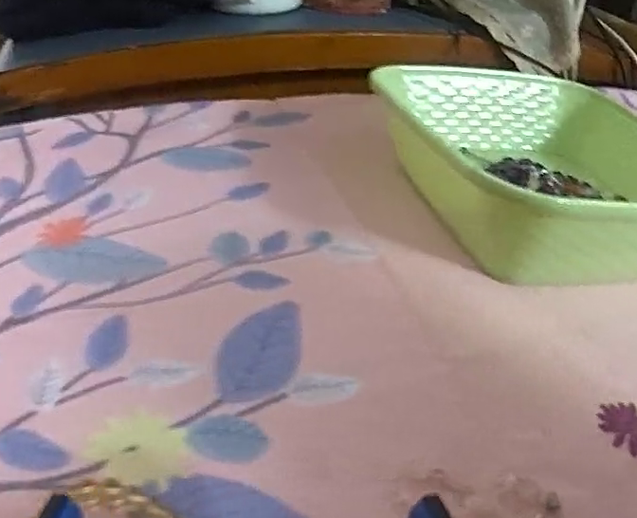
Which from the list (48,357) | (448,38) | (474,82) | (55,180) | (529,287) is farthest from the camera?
(448,38)

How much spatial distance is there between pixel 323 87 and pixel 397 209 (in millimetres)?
203

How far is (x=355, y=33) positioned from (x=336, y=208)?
0.225m

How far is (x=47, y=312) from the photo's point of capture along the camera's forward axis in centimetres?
21.5

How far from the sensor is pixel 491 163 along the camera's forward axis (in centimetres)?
34.9

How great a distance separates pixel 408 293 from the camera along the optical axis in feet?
0.789

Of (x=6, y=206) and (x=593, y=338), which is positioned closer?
(x=593, y=338)

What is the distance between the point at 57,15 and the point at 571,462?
0.463 meters

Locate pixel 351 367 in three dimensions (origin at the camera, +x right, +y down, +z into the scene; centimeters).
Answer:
(1.2, 3.8, 20.4)

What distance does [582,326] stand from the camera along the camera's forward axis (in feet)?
0.767

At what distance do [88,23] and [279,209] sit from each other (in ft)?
0.910

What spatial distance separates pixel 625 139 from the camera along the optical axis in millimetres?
334

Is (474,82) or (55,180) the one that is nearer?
(55,180)

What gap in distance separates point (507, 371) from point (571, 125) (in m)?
0.233

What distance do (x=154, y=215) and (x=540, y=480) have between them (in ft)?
0.683

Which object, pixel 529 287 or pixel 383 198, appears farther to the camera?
pixel 383 198

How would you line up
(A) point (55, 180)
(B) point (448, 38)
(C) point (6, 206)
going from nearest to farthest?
(C) point (6, 206) < (A) point (55, 180) < (B) point (448, 38)

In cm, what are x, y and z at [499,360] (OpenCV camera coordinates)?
(6.9, 3.6, 21.3)

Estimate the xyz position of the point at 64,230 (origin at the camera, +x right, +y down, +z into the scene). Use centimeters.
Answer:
(-12.2, -1.7, 26.5)

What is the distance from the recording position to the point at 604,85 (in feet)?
1.751

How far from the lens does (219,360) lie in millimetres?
201

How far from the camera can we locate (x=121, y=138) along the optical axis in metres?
0.350

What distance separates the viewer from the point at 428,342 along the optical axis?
21.7cm
